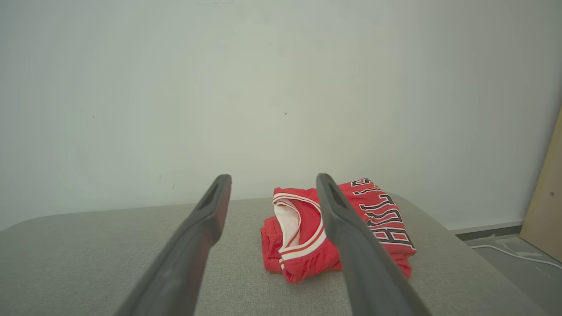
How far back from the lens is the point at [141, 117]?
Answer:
610 millimeters
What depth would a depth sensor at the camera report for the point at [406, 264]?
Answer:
280 millimeters
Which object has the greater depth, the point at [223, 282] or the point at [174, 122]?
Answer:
the point at [174, 122]
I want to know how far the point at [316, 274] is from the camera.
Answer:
297 millimeters
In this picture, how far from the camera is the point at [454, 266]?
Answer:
277 millimeters
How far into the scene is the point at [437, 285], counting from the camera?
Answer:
255 millimeters
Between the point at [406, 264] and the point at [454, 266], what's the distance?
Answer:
64 millimeters
